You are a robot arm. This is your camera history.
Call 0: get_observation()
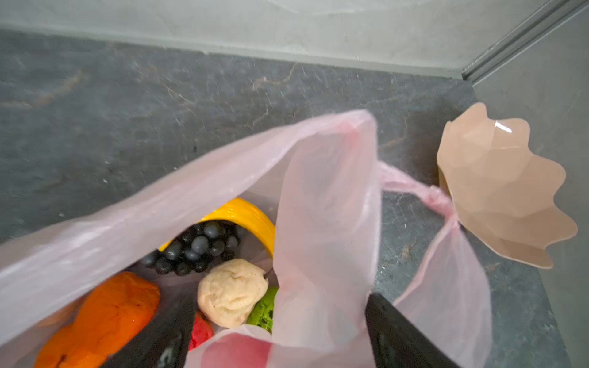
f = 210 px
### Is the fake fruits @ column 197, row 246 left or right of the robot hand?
left

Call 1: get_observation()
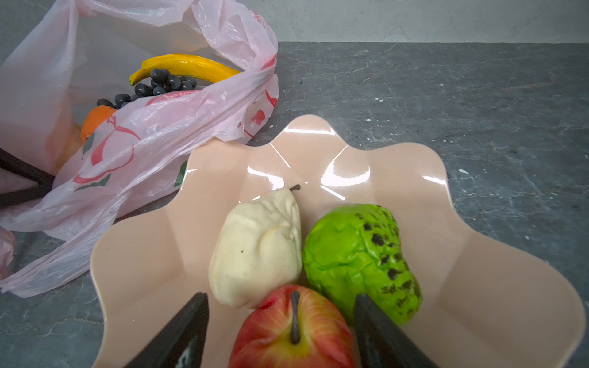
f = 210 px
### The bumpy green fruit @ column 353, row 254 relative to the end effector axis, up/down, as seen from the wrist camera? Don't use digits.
four millimetres up

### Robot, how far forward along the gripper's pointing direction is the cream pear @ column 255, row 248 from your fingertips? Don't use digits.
thirty-three millimetres

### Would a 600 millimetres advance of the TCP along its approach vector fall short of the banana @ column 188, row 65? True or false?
false

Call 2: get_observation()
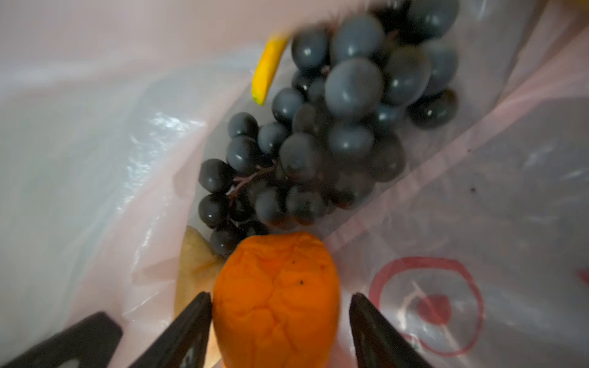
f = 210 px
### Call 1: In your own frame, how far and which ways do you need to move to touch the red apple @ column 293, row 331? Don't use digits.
seven millimetres right; fourteen millimetres down; four millimetres back

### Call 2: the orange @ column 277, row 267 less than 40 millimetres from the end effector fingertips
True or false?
true

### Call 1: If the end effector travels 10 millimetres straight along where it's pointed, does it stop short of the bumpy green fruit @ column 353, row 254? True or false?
true

